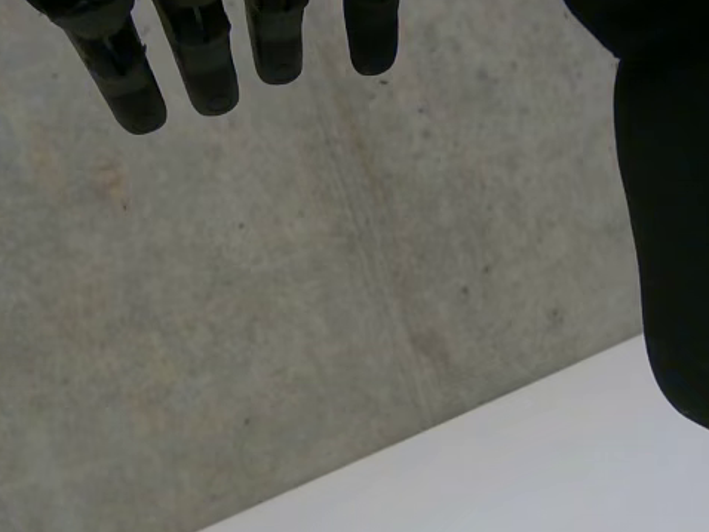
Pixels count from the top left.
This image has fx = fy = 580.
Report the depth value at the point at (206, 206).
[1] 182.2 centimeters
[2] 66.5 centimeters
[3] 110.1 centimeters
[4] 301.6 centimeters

[2]

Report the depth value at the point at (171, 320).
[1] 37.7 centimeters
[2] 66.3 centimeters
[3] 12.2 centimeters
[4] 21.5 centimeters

[2]

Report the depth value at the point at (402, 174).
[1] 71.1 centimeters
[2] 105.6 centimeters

[1]

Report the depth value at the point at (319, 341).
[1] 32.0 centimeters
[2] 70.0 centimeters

[2]

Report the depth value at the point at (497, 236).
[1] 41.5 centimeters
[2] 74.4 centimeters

[2]

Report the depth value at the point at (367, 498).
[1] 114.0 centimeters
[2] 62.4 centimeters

[2]

